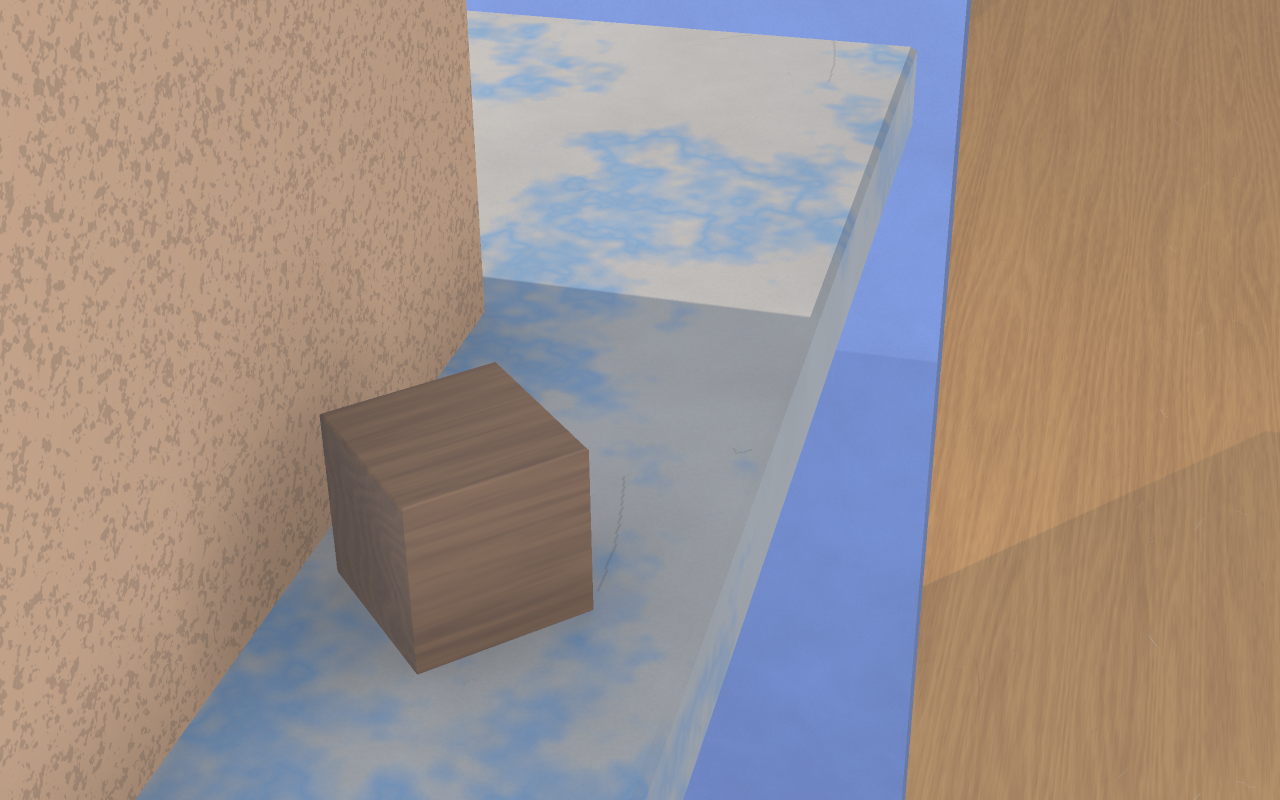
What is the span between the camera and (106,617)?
1.026 ft

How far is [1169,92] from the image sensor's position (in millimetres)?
2452

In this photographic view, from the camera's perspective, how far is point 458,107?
0.440 meters

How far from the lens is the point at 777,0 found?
2.285ft

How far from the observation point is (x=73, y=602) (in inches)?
11.88

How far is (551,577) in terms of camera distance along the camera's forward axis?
365 mm

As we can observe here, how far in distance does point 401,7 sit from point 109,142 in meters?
0.118

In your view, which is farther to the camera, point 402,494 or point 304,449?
point 304,449

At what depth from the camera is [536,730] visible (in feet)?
1.132

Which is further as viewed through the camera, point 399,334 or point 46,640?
point 399,334

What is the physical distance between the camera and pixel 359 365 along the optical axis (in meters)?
0.403

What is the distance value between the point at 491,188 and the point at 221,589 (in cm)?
21.2

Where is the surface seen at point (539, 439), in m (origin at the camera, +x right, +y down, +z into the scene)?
(-0.019, 0.007, 0.358)

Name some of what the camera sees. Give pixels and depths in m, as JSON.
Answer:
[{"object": "cube", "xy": [459, 514], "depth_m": 0.346}]

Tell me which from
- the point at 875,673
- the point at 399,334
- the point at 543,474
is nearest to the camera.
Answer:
the point at 543,474

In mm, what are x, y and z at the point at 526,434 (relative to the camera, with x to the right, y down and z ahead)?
(-21, 6, 359)

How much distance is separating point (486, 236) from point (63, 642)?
0.234m

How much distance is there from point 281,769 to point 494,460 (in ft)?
0.218
